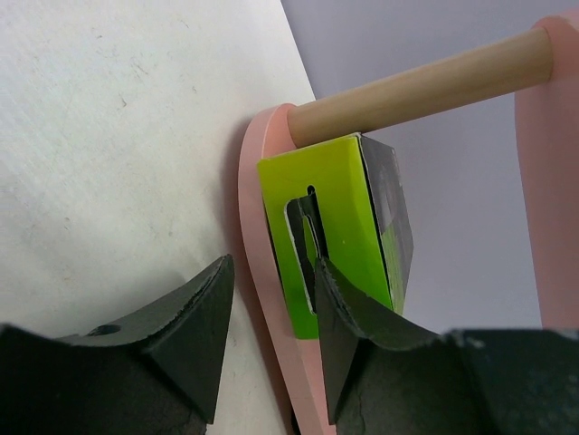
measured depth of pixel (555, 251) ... 24.4 centimeters
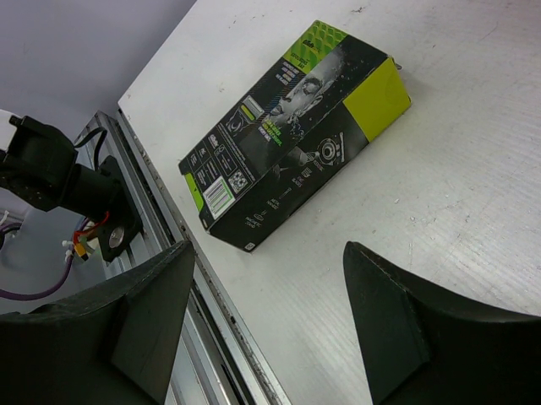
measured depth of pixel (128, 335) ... 8.3 centimeters
